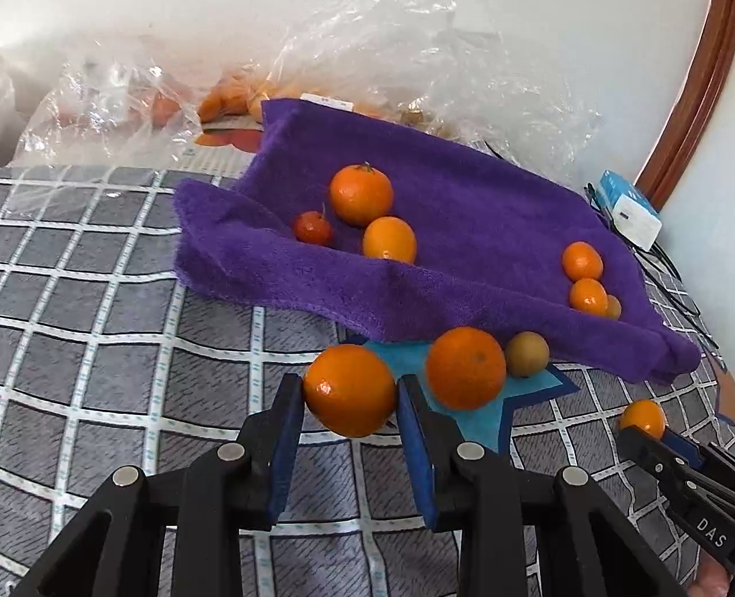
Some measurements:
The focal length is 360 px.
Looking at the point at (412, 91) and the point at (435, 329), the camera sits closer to the point at (435, 329).
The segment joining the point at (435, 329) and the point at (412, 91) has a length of 32.1 centimeters.
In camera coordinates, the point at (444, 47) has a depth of 33.9 centimeters.
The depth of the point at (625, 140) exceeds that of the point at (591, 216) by 15.1 centimeters.
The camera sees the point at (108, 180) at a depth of 19.1 centimeters.
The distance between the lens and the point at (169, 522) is 5.9 centimeters.
